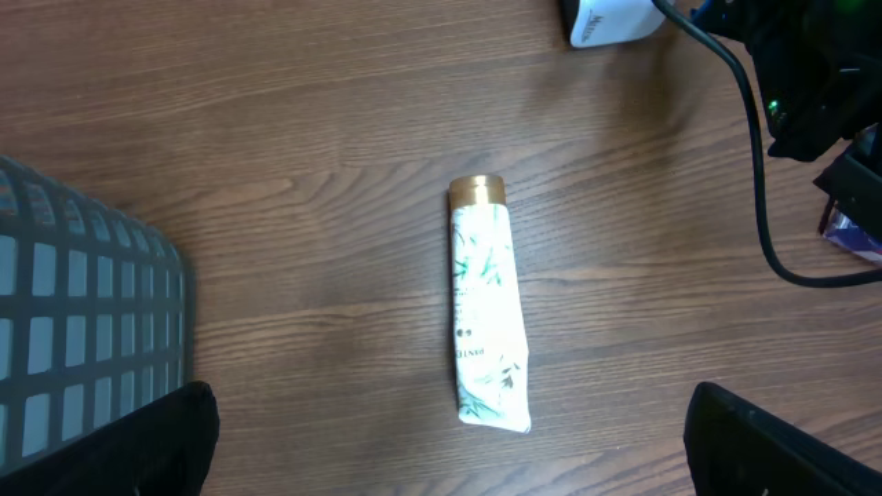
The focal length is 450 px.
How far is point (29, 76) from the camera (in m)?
0.418
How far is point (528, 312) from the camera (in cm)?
40.0
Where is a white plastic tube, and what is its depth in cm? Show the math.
Position in the image: (488, 317)
Opposite edges: (479, 177), (496, 426)
Apparent size = √((496 - 479)² + (426 - 177)²) = 250 px
Physical size ≈ 20.1 cm
Distance = focal length × physical size / apparent size = 450 × 20.1 / 250 = 36.2 cm
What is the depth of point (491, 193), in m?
0.375
